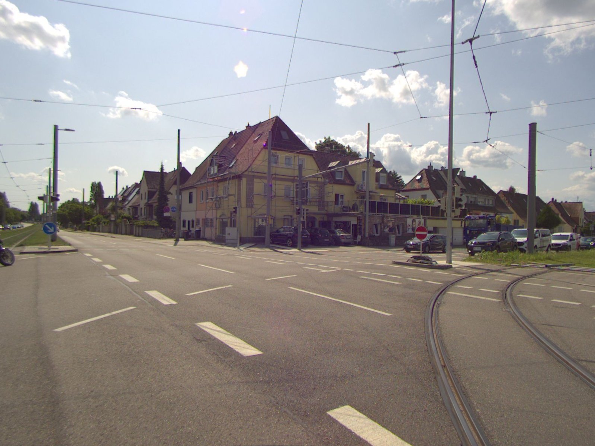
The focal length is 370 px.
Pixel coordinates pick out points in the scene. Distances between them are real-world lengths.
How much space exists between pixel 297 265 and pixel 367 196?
31975 mm

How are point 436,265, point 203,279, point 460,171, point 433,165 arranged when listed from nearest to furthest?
point 203,279, point 436,265, point 433,165, point 460,171

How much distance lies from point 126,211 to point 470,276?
65.2 meters

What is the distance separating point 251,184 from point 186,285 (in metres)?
27.2

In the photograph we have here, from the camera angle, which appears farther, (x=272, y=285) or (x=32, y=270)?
(x=32, y=270)

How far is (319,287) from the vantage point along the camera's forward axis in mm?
8273

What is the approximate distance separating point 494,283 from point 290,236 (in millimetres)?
20637

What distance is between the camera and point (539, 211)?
7445 cm

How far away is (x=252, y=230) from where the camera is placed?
3719 centimetres

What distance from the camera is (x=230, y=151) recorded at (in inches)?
1615

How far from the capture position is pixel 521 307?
719 centimetres

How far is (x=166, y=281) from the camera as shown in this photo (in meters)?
8.24

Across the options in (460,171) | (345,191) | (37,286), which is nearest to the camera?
(37,286)

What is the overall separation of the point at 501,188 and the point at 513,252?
63.4 meters

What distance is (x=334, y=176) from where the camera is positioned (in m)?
40.5

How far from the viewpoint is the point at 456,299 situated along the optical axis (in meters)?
7.65

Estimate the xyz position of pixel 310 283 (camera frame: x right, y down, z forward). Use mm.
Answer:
(293, 1376, 8659)

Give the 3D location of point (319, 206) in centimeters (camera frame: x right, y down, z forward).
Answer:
(233, -171, 3948)

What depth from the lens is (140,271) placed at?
9530mm

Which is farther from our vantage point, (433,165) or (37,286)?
(433,165)

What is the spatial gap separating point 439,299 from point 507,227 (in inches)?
1338

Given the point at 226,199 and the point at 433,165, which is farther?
the point at 433,165

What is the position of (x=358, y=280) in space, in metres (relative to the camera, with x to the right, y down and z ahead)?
(1.59, 1.46, 9.74)
